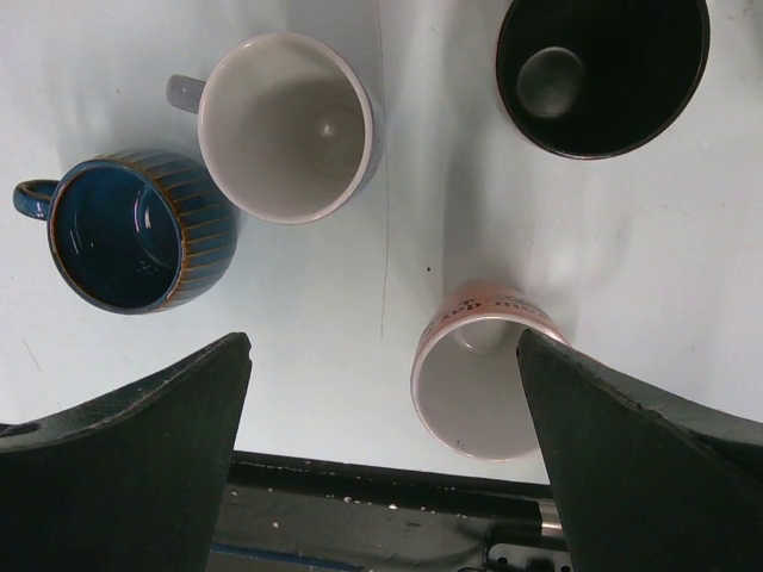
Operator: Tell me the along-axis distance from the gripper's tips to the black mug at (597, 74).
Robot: I'd say 13cm.
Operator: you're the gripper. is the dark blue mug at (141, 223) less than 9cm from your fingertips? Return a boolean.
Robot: false
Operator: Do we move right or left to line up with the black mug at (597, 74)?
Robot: From what I can see, right.
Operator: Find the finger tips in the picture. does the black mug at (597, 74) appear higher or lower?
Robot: In the picture, the black mug at (597, 74) appears higher than the finger tips.
